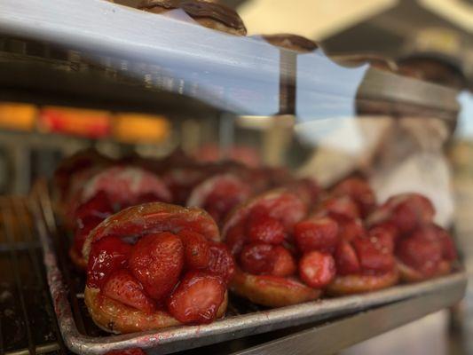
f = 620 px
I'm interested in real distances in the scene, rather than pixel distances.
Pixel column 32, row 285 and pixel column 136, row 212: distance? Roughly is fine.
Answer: 6 inches.
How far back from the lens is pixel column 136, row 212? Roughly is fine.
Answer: 17 inches.
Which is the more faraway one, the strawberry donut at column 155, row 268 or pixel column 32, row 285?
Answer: Pixel column 32, row 285.
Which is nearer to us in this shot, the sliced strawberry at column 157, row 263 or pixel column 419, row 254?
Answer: The sliced strawberry at column 157, row 263.
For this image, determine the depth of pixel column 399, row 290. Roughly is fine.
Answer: 21 inches.
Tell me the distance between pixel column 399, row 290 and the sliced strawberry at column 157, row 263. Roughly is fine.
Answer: 10 inches.
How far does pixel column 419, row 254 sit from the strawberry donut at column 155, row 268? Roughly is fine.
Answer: 11 inches.
